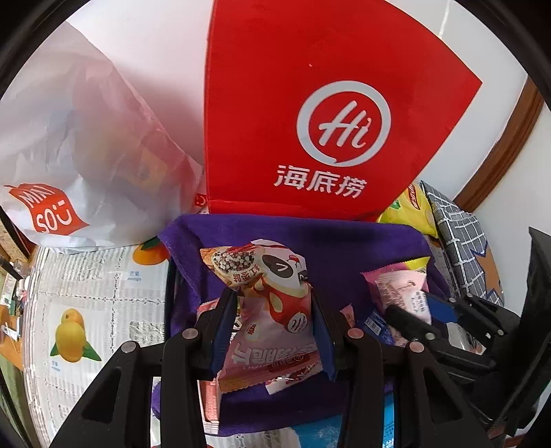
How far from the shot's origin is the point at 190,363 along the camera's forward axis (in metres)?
0.062

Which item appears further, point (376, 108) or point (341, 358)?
point (376, 108)

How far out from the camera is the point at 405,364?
0.058m

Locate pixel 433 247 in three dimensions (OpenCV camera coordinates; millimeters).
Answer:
(312, 16, 320)

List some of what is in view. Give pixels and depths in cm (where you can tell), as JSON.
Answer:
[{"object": "purple cloth-lined tray", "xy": [337, 237], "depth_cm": 25.9}, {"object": "red paper bag", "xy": [320, 120], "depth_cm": 14.4}, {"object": "white plastic bag", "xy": [69, 155]}, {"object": "panda-print snack bag", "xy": [268, 293], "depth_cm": 9.3}]

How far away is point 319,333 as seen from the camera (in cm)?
9.0

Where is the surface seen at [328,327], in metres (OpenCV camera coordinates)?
(0.023, 0.037, 0.081)

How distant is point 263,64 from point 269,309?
0.475ft

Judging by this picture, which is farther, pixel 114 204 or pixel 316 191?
pixel 316 191

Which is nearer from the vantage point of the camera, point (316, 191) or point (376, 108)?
point (376, 108)

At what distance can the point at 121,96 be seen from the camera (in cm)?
10.9

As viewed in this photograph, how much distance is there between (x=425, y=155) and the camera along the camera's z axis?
16.6cm

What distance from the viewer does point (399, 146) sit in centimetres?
16.1

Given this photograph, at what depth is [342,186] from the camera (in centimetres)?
20.6

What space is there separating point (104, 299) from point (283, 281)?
0.211 metres

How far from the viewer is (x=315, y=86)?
0.118m

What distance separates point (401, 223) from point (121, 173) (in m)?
0.354

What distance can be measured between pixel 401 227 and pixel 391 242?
0.030 meters
